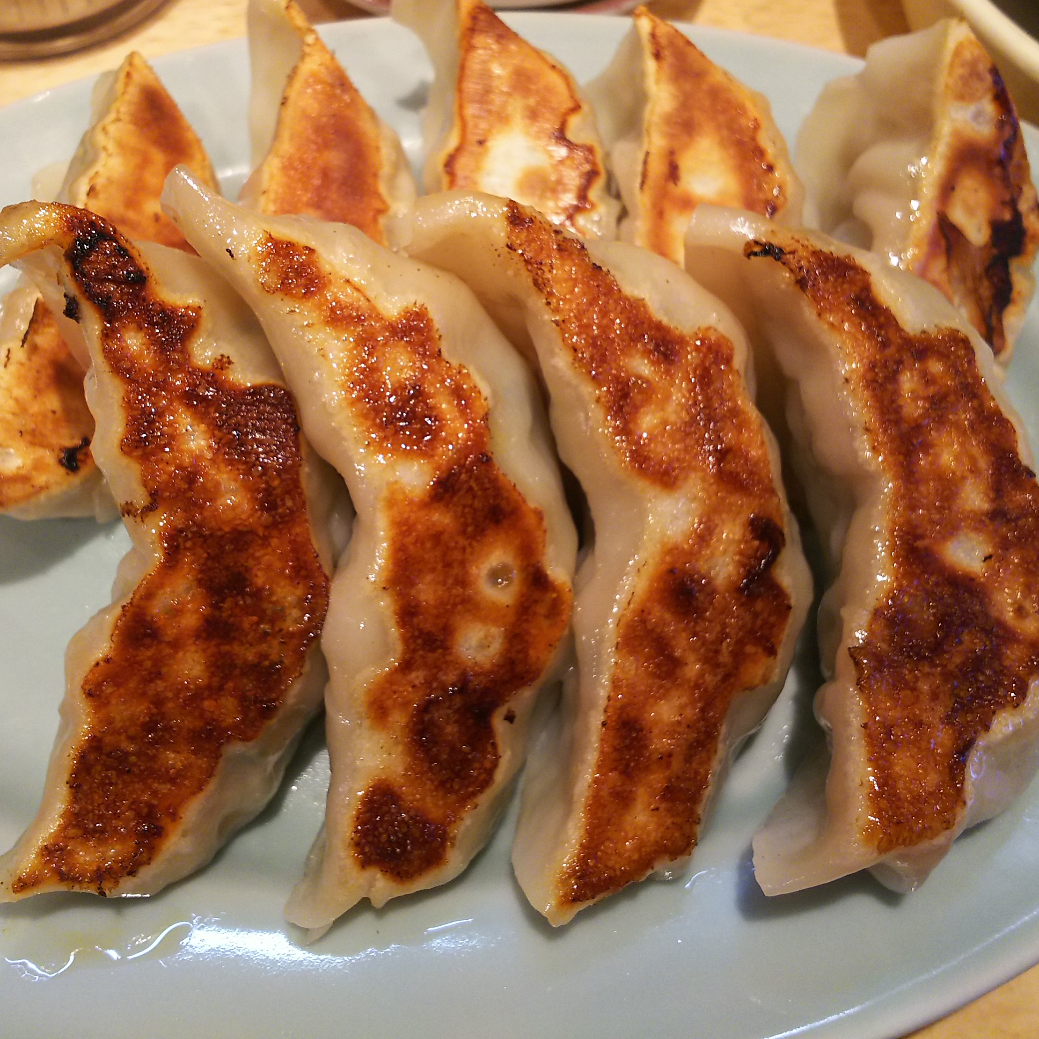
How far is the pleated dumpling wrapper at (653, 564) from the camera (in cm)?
15.9
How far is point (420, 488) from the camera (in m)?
0.14
